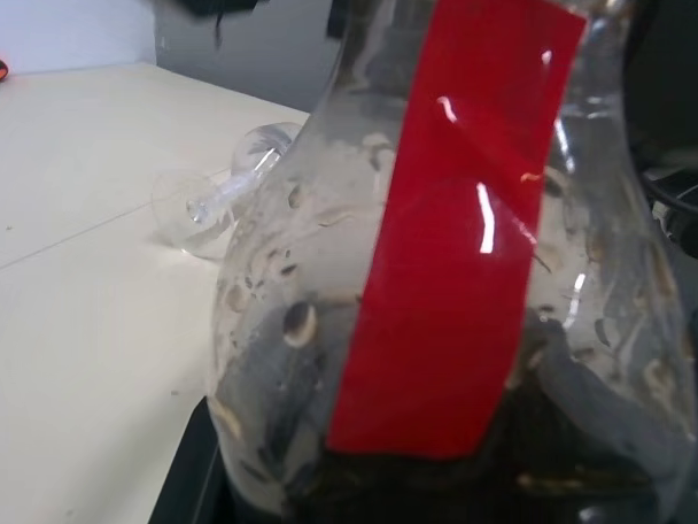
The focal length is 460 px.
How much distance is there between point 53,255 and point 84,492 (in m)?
0.188

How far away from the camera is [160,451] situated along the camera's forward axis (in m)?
0.194

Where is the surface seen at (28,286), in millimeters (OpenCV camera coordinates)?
(-196, 15, 275)

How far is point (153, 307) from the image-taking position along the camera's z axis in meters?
0.273

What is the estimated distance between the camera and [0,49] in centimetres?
58.7

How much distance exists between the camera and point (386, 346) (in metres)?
0.064

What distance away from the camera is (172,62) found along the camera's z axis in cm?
88.4

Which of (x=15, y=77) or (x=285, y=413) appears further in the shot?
(x=15, y=77)

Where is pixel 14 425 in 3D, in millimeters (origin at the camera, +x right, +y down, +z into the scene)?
(-147, 72, 196)

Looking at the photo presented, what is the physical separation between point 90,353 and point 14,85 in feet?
1.923

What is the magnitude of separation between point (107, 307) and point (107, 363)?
0.048m

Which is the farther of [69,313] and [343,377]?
[69,313]

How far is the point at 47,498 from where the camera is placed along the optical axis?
172 mm

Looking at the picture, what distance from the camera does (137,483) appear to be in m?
0.181

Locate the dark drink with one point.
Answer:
(366,498)

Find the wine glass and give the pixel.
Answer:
[212,203]

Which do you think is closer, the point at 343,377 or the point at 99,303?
the point at 343,377

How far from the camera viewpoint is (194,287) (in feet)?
0.964

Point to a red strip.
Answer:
(446, 245)

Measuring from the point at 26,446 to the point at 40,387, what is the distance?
33mm
